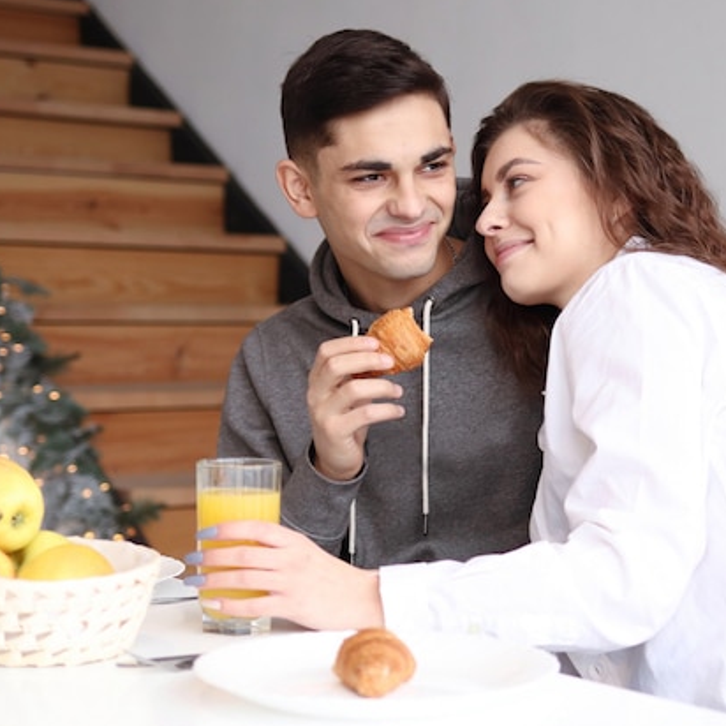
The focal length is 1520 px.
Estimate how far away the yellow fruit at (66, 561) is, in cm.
118.9
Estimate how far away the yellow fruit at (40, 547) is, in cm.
125.6
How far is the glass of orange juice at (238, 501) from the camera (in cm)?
133.8
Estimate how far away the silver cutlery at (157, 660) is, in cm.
119.4
